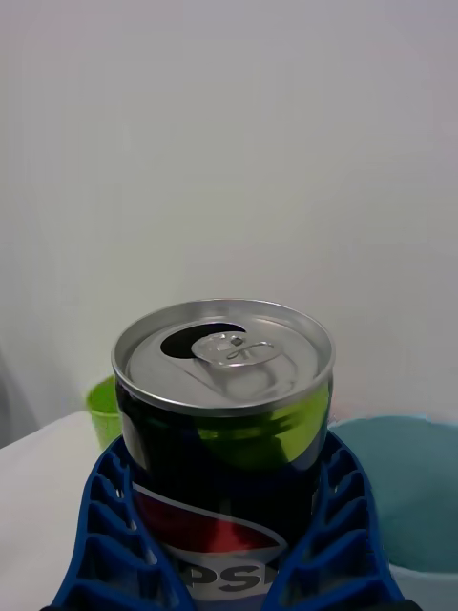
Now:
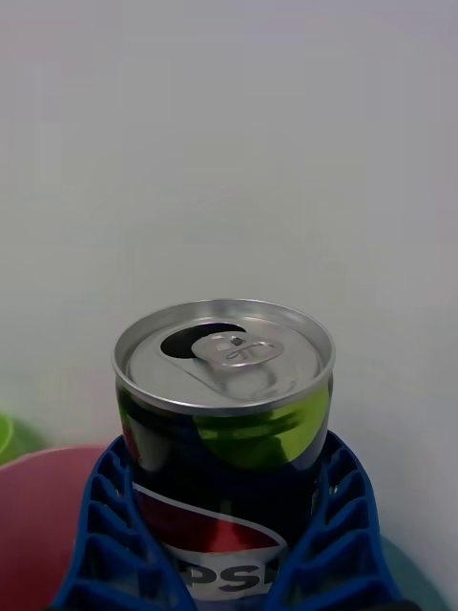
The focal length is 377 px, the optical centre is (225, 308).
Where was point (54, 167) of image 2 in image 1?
[255, 189]
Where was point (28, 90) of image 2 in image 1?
[242, 141]
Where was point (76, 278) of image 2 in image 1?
[262, 263]
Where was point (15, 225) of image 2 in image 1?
[222, 228]
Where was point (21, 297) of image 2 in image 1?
[220, 276]
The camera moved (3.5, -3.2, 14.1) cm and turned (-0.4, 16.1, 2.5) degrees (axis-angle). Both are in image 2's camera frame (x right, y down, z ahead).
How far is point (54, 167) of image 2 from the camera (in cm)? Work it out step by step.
In image 1: (255, 189)
Lens distortion: small
Without the rotation = (255, 189) rotated by (0.4, -16.1, -2.5) degrees = (142, 185)
Shift in x = 142 - 54 = 88 px
Pixels from centre = 142 - 225 = -83 px
Depth = (focal length * move right - pixels from centre * move ahead) / shift = (377 * 3.5 - (-83) * 14.1) / 88 = (1319.5 - (-1170.3)) / 88 = 2489.8 / 88 = 28.3 cm
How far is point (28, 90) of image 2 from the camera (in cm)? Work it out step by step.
In image 1: (242, 141)
Lens distortion: small
Without the rotation = (242, 141) rotated by (0.4, -16.1, -2.5) degrees = (127, 134)
Shift in x = 127 - 28 = 99 px
Pixels from centre = 127 - 225 = -98 px
Depth = (focal length * move right - pixels from centre * move ahead) / shift = (377 * 3.5 - (-98) * 14.1) / 99 = (1319.5 - (-1381.8)) / 99 = 2701.3 / 99 = 27.3 cm
